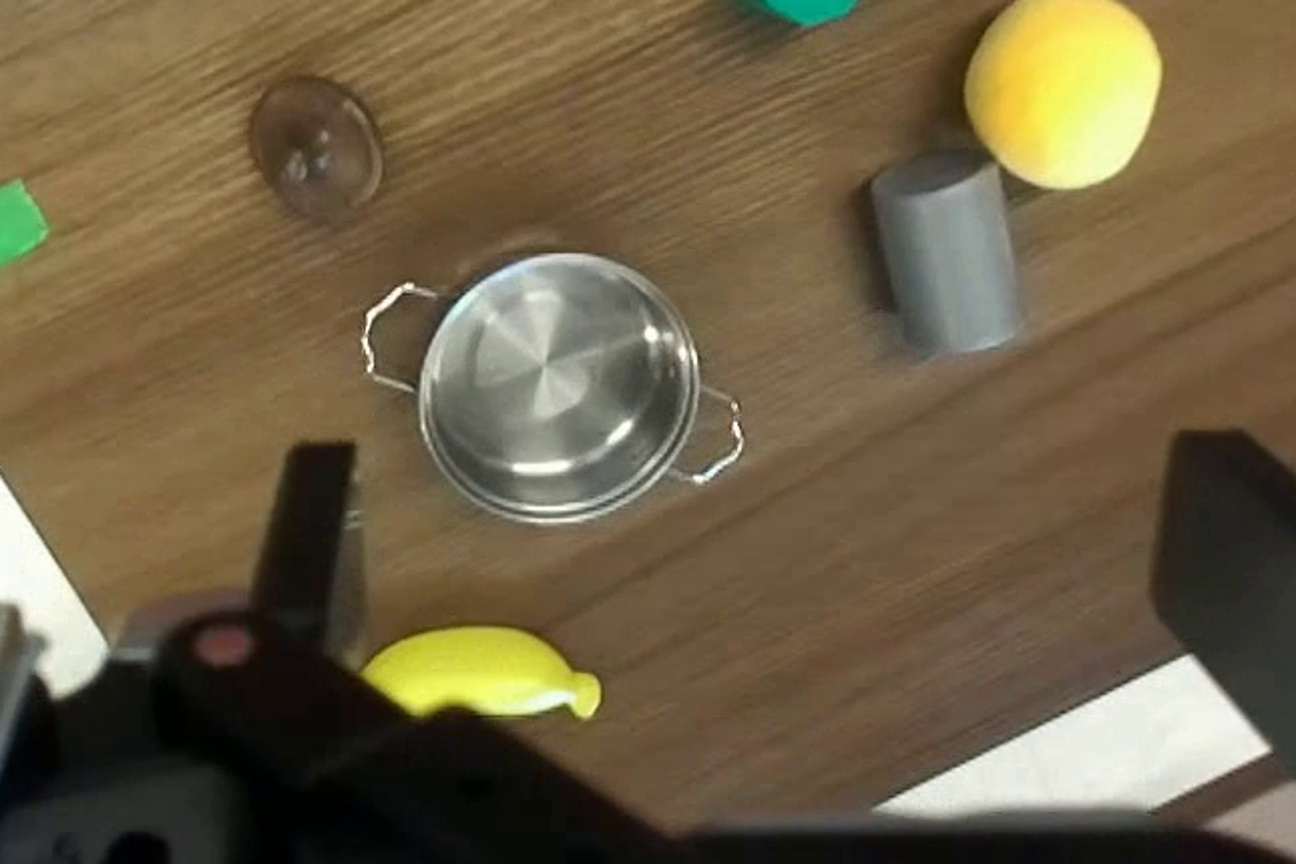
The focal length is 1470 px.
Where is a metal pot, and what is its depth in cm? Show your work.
Position in the image: (559, 390)
Edges: (418, 418), (699, 358)
Apparent span = √((699 − 418)² + (418 − 358)²) = 287 px
True span ≈ 10.1 cm
Depth = focal length × true span / apparent span = 1470 × 10.1 / 287 = 51.7 cm
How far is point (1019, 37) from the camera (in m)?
0.49
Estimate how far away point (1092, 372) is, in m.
0.57
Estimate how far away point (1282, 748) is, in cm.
13.7
